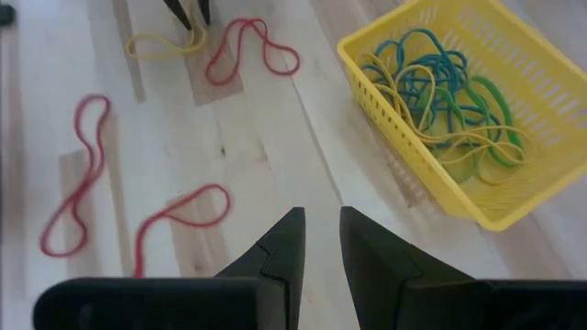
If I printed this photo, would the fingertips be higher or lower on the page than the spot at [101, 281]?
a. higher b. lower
a
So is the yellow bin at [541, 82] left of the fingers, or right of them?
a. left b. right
b
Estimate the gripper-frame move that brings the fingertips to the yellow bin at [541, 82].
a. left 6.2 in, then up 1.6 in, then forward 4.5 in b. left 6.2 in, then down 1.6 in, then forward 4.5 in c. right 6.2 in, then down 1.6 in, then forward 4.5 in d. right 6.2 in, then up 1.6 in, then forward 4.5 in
d
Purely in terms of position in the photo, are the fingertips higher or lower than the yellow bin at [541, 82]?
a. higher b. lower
b
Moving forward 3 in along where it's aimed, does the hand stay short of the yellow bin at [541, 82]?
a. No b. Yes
b
